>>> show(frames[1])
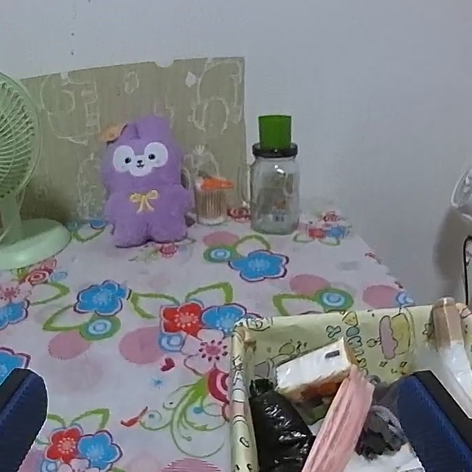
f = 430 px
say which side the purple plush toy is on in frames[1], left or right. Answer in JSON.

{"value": "left"}

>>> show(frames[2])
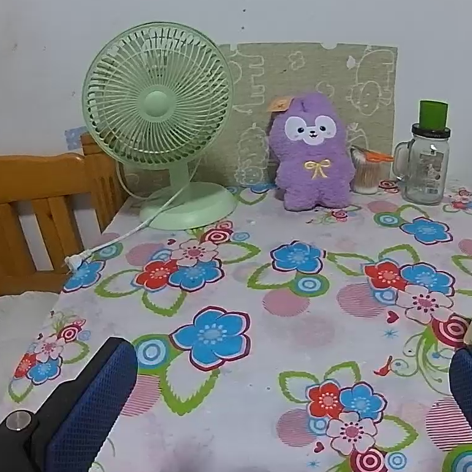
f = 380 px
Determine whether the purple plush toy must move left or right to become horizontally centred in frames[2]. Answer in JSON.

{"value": "left"}

